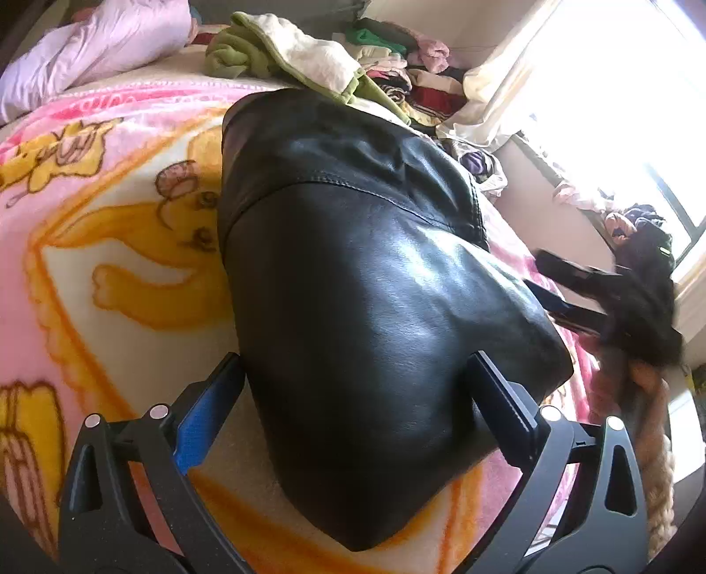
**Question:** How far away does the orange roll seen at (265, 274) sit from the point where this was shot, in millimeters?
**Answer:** orange roll not visible

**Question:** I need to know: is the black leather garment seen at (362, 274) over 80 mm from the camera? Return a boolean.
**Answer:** true

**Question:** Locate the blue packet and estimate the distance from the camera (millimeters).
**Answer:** no blue packet in this image

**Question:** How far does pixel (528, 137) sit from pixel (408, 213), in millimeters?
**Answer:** 2026 mm

